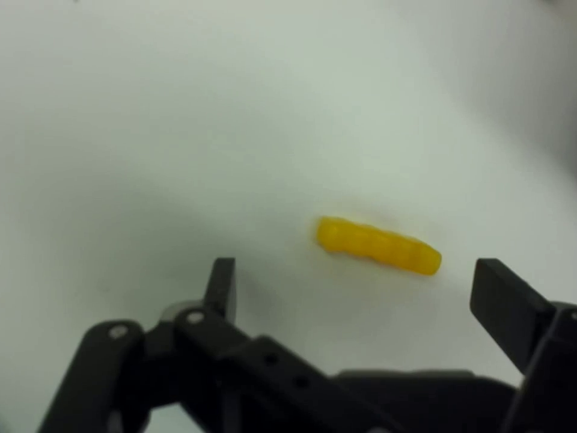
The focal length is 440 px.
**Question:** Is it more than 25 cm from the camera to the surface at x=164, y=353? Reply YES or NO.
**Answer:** NO

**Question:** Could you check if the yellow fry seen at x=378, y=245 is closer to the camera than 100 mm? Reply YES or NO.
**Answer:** NO

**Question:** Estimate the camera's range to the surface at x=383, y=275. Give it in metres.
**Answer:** 0.196

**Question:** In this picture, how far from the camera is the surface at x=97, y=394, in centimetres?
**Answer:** 8.6

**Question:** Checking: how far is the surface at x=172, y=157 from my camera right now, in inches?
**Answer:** 6.5

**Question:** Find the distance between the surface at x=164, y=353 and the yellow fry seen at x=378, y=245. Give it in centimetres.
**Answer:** 10.3

